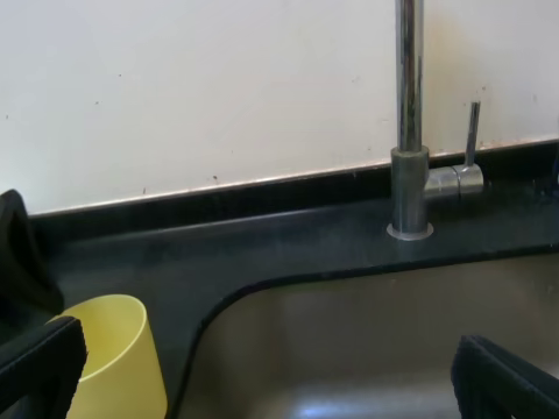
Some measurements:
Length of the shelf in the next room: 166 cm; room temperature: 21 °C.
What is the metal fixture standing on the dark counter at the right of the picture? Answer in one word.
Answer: Faucet
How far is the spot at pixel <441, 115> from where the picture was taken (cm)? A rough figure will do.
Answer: The camera sees the spot at pixel <441, 115> at a depth of 48 centimeters.
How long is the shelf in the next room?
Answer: The shelf in the next room is 166 cm long.
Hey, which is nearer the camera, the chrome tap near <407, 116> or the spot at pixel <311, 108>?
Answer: Between the chrome tap near <407, 116> and the spot at pixel <311, 108>, the one more in the foreground is the chrome tap near <407, 116>.
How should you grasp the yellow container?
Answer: Grip it gently by its sides, keeping it upright.
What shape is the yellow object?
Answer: It is round and open at the top, with sides that taper like a cup.
